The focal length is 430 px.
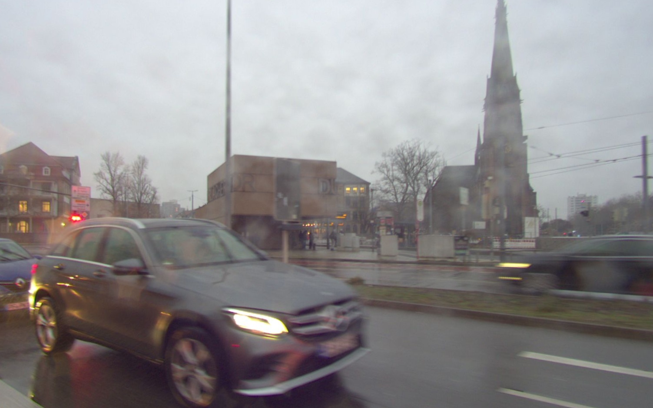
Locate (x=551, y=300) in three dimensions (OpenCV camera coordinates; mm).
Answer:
(4618, 1939, 9371)

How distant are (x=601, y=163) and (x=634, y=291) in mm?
22436

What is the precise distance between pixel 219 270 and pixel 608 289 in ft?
31.2

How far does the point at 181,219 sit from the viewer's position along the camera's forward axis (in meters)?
5.70

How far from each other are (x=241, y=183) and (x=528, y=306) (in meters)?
28.3

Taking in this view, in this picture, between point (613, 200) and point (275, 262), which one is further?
point (613, 200)

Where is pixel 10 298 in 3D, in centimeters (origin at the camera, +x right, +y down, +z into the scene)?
(-539, 156, 687)

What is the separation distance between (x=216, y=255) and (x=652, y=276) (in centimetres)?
918

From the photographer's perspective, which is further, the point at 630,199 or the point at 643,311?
the point at 630,199

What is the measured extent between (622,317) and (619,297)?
2.10m

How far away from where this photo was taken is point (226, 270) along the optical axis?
12.9 ft

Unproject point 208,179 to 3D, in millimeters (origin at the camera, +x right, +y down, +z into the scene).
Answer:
(-12477, -2507, 44803)

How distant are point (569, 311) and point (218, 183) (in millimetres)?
35407

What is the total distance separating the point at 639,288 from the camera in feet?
31.8

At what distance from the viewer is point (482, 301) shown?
866 centimetres

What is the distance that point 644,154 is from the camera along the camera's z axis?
2797 cm

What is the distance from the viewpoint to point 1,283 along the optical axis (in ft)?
22.8

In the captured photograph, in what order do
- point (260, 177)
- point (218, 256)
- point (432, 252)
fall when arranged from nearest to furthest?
point (218, 256)
point (432, 252)
point (260, 177)

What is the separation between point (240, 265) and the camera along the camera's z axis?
4263 mm

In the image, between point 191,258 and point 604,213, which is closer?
point 191,258

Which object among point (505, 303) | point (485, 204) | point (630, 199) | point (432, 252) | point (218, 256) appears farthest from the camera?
point (630, 199)

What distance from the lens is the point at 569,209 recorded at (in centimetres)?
2978

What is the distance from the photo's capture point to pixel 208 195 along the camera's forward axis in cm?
4487
